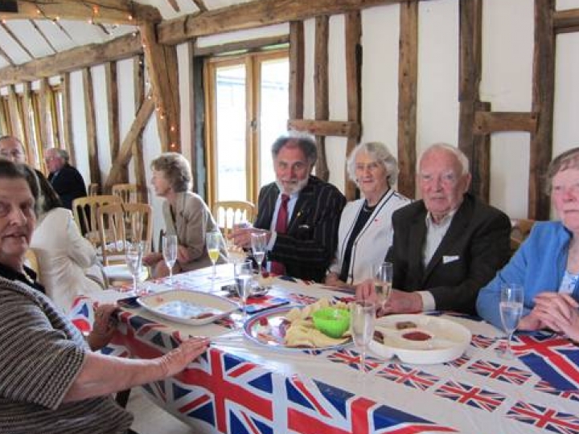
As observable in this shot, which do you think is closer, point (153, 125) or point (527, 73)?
point (527, 73)

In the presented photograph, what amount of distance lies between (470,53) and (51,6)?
4098 mm

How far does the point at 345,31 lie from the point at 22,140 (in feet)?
23.1

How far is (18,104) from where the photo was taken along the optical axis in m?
9.09

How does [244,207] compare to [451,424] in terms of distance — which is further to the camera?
[244,207]

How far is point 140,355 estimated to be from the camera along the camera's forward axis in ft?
6.18

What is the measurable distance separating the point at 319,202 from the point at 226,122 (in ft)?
10.1

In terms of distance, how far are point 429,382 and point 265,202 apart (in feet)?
6.18

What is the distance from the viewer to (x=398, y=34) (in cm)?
383

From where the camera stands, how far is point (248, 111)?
5.24 meters

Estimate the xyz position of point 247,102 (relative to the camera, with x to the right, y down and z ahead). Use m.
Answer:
(-0.41, -1.11, 5.22)

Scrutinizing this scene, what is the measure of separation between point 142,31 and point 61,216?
3.53 metres

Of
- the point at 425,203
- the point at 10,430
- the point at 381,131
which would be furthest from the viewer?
the point at 381,131

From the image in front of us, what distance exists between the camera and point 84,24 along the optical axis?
21.7 feet

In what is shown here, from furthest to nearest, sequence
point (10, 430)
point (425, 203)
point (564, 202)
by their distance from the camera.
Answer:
point (425, 203)
point (564, 202)
point (10, 430)

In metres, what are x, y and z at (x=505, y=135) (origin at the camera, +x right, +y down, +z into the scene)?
(1.37, -0.52, 3.39)

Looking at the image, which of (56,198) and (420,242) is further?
(56,198)

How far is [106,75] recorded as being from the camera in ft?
22.5

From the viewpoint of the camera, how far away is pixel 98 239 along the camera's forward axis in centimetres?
544

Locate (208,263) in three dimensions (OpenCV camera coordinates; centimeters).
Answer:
(-51, 29, 340)

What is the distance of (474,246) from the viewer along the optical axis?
2.11 meters

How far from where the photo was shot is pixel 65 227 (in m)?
2.78

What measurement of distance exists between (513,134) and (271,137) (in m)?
2.41
